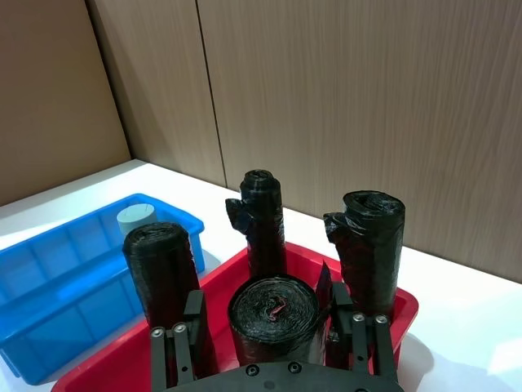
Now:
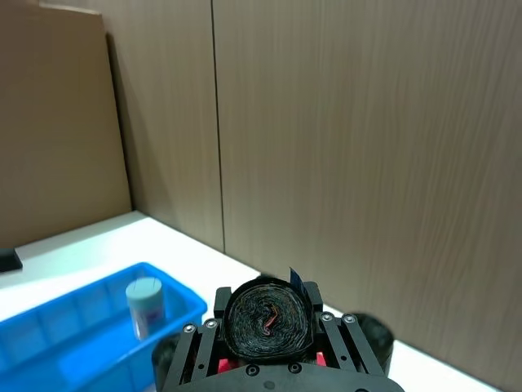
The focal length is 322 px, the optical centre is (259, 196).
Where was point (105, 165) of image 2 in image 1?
[96, 111]
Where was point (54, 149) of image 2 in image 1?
[38, 96]
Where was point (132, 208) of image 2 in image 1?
[131, 157]
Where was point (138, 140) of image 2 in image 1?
[125, 80]
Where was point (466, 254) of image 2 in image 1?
[490, 135]
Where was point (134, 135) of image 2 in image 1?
[122, 76]
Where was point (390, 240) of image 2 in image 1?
[400, 136]
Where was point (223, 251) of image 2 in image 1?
[226, 185]
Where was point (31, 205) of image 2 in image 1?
[24, 157]
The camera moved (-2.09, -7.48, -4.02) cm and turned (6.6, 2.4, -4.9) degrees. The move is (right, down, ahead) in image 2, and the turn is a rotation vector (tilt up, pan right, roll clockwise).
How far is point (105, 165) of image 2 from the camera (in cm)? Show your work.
Same point in image 1: (96, 111)
Lens distortion: small
Corrected for the turn = (96, 111) rotated by (-6.6, -2.4, 4.9) degrees = (90, 134)
Parallax in y = 134 − 165 = -31 px
Pixels from centre = 134 − 196 = -62 px
Depth = (focal length × move down − pixels from centre × move ahead) ÷ parallax = (322 × (-7.48) − (-62) × (-4.02)) ÷ (-31) = (-2408.56 − 249.24) ÷ (-31) = -2657.8 ÷ (-31) = 85.7 cm
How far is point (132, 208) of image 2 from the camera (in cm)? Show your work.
Same point in image 1: (131, 157)
Lens distortion: small
Corrected for the turn = (131, 157) rotated by (-6.6, -2.4, 4.9) degrees = (119, 182)
Parallax in y = 182 − 208 = -26 px
Pixels from centre = 182 − 196 = -14 px
Depth = (focal length × move down − pixels from centre × move ahead) ÷ parallax = (322 × (-7.48) − (-14) × (-4.02)) ÷ (-26) = (-2408.56 − 56.28) ÷ (-26) = -2464.84 ÷ (-26) = 94.8 cm
